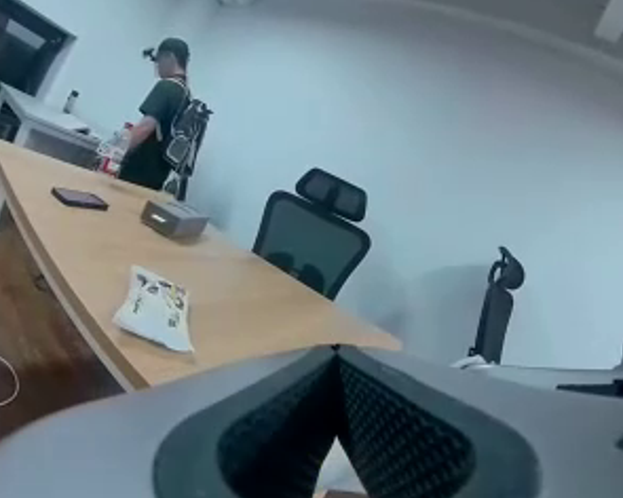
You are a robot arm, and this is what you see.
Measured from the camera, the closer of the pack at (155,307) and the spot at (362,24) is the pack at (155,307).
